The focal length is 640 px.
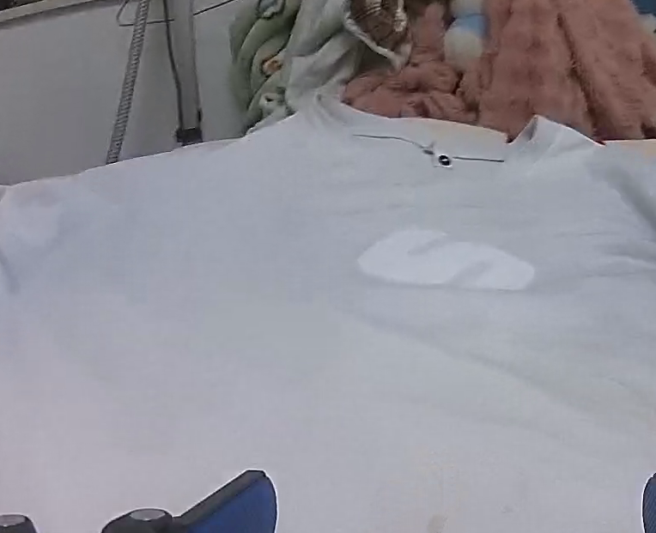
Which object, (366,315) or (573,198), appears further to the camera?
(573,198)

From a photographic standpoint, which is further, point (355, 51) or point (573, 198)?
point (355, 51)

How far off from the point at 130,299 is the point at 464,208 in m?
0.22

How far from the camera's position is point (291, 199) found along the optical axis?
17.36 inches

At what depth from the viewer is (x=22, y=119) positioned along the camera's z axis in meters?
1.57

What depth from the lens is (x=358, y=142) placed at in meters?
0.52

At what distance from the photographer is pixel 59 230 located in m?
0.41

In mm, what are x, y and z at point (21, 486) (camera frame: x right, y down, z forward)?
(-135, 87, 241)

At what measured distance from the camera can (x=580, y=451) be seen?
0.23 m

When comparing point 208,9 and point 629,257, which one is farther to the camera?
point 208,9

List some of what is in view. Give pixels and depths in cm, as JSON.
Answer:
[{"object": "white printed logo", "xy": [448, 263], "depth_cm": 35.7}, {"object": "T-shirt", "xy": [302, 348], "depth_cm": 29.9}]

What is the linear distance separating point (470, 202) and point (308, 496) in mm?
275

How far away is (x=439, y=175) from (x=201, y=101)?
1167 mm

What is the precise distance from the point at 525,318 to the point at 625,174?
0.23 m

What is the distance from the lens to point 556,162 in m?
0.50

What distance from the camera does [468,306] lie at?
0.32 metres

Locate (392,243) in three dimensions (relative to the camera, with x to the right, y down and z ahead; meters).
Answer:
(0.038, -0.014, 0.381)

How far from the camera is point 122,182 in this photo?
0.47 metres
